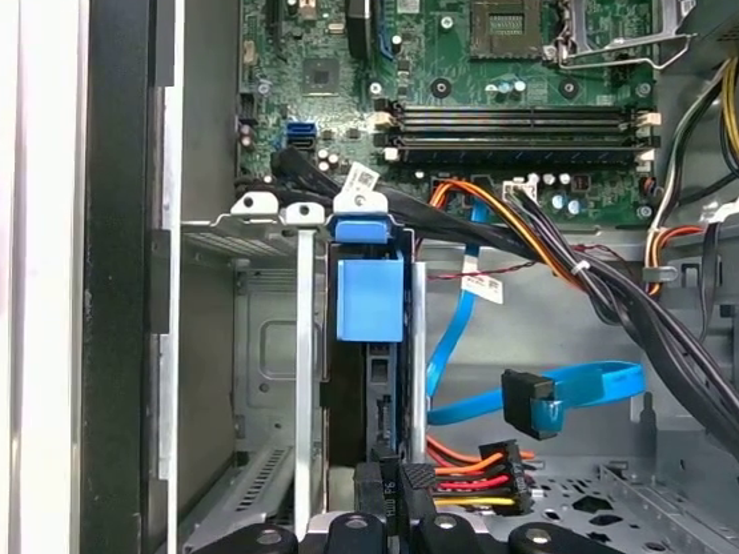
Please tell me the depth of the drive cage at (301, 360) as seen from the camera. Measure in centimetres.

17.2 cm

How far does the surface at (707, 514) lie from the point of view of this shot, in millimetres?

259 mm

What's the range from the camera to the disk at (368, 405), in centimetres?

17.3 cm

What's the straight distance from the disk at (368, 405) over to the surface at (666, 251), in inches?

8.1 in

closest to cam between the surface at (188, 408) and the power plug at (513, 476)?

The power plug at (513, 476)

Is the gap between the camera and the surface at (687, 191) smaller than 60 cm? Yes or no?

Yes

